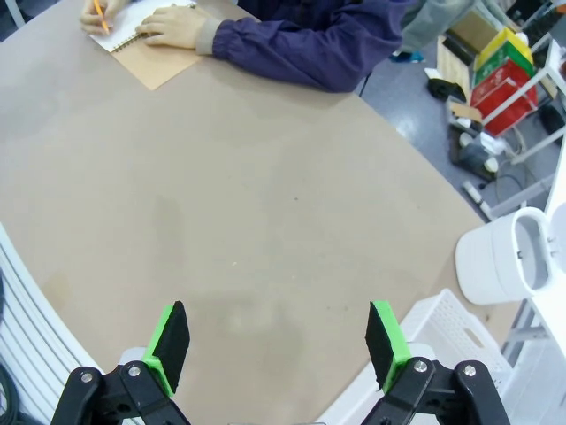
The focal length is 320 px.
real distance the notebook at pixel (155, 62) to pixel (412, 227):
51.8 cm
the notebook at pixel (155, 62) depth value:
48.5 cm
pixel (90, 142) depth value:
42.4 cm
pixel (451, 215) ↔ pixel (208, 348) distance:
44.6 cm
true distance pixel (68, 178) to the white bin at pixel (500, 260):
63.9 cm
